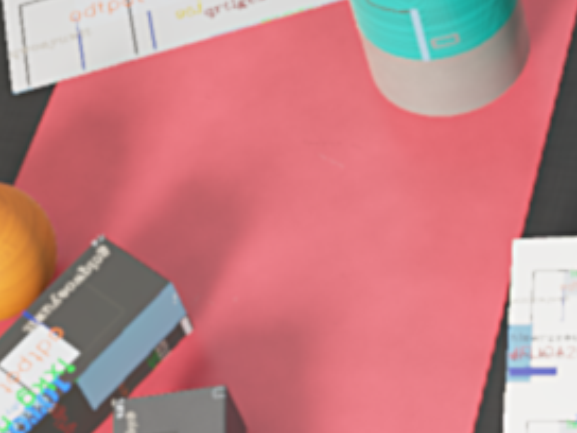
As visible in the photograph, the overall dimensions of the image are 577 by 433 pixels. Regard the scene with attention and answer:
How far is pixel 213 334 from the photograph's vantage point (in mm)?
845

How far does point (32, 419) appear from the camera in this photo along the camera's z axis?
794 mm

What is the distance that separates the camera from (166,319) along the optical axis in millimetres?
829

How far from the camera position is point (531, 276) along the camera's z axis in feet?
2.568
